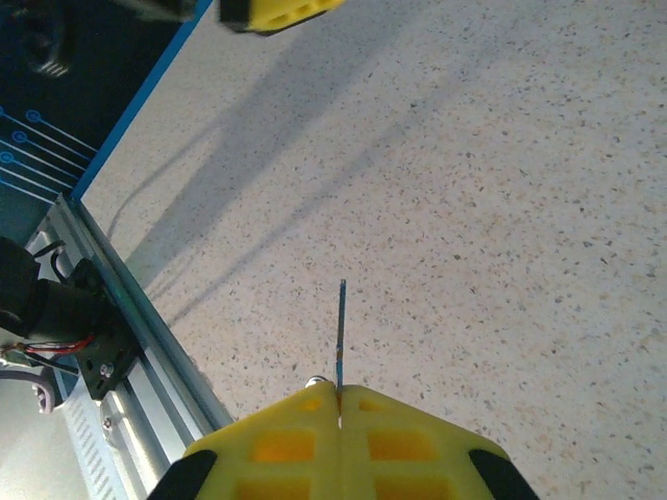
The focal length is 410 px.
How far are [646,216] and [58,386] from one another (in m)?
0.565

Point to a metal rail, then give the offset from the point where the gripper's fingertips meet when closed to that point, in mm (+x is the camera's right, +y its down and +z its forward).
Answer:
[158, 355], offset (-168, 62, 291)

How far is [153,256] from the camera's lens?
44.9 centimetres

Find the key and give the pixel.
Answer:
(340,327)

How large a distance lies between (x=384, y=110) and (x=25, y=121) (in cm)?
57.1

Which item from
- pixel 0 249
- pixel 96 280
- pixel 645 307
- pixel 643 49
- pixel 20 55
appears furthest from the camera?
pixel 20 55

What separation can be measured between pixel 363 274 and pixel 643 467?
0.181 metres

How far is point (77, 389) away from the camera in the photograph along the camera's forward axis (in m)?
0.437

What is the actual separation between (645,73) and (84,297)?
0.511 meters

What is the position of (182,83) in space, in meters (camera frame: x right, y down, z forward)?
(-0.213, -0.239, 0.568)

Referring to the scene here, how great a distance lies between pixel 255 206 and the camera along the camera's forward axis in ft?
1.259

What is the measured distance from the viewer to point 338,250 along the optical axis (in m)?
0.312

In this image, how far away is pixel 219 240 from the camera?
39.5cm

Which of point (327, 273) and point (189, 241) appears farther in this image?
point (189, 241)

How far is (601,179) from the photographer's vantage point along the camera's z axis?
0.227 metres

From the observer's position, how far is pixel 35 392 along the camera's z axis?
47.5cm

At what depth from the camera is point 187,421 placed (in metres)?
0.334

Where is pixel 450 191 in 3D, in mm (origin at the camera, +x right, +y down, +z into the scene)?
(79, -43, 277)
